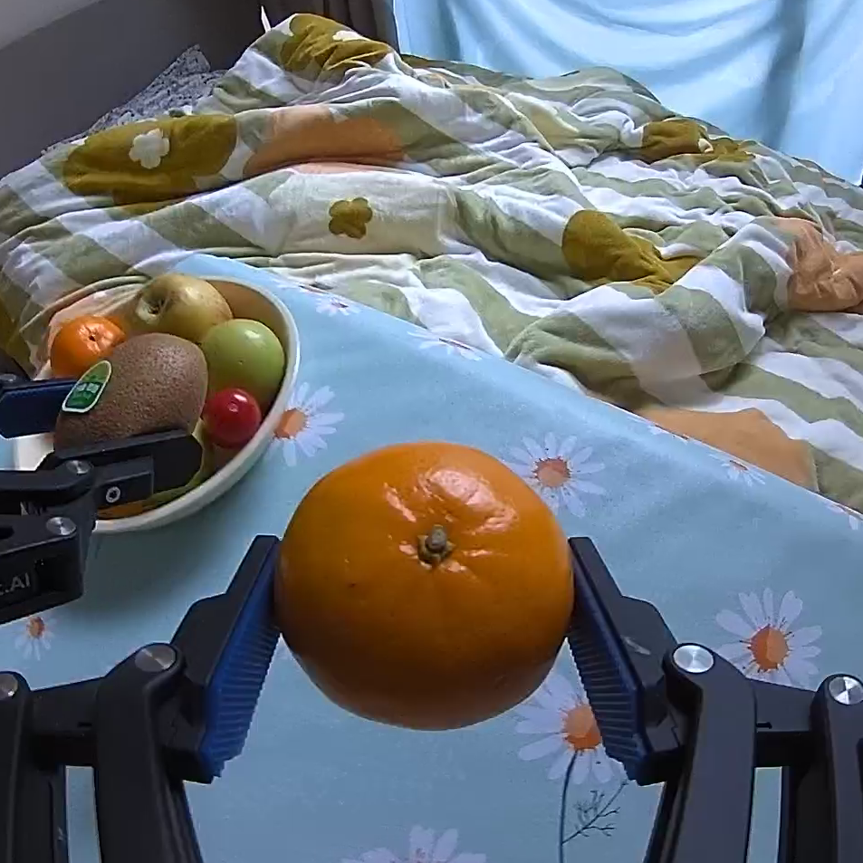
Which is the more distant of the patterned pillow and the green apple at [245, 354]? The patterned pillow
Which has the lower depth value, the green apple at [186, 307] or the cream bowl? The green apple
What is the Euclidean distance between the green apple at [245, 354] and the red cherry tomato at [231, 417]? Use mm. Approximately 42 mm
